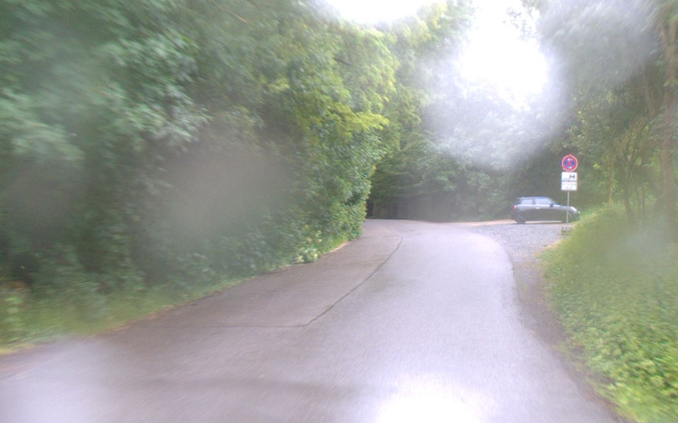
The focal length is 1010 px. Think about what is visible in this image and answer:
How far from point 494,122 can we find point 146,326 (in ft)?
185

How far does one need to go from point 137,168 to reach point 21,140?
404 centimetres

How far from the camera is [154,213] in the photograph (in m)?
16.4

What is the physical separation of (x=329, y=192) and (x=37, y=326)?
18348 millimetres

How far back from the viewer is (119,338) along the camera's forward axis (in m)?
12.8

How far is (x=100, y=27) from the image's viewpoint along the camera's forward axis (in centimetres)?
1258

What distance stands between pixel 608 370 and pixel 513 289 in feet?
27.0

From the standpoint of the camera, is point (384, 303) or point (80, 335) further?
point (384, 303)

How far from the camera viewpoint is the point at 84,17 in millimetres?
12564

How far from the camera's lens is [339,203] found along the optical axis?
37.9 m

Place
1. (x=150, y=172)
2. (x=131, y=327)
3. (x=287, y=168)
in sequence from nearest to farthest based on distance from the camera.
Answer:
(x=131, y=327) < (x=150, y=172) < (x=287, y=168)

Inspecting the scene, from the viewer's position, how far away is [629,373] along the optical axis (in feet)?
36.2

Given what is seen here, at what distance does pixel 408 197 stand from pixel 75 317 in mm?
66985

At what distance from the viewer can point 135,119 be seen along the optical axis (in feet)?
39.9

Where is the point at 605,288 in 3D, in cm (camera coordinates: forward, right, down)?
(1578, 423, 118)

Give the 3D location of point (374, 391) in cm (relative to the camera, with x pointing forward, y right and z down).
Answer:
(897, 32, 152)

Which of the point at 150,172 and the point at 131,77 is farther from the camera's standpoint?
the point at 150,172

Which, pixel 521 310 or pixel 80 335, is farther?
pixel 521 310

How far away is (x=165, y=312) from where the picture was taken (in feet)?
51.4

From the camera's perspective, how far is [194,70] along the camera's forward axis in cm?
1499

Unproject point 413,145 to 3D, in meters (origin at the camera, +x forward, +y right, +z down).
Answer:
(74.02, 5.44, -4.59)

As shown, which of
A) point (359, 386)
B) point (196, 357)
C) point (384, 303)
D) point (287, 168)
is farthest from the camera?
point (287, 168)

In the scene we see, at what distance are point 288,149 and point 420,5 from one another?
32.0ft
